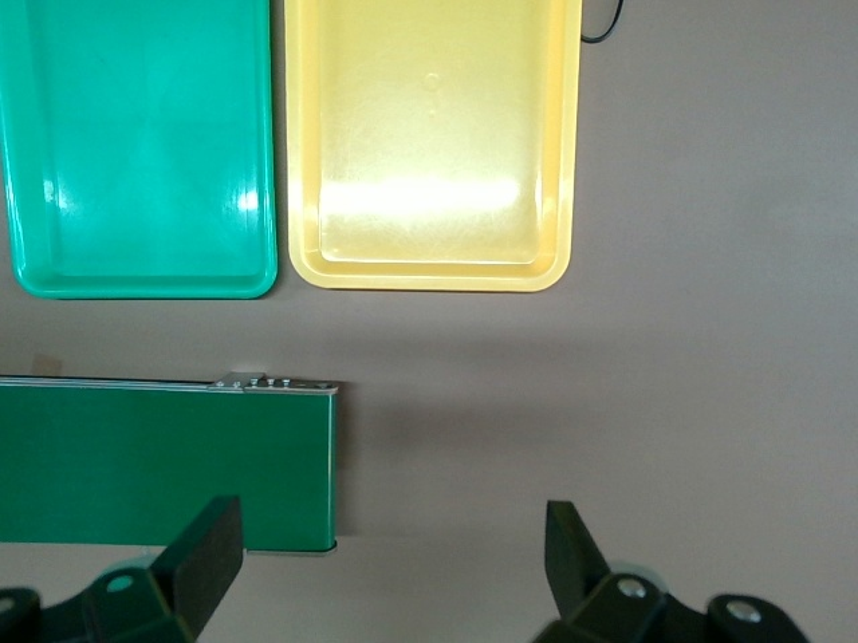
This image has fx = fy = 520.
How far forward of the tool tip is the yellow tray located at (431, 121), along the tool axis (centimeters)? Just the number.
35.9

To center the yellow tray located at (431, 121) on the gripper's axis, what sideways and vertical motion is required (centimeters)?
right by 1.3, up by 21.4

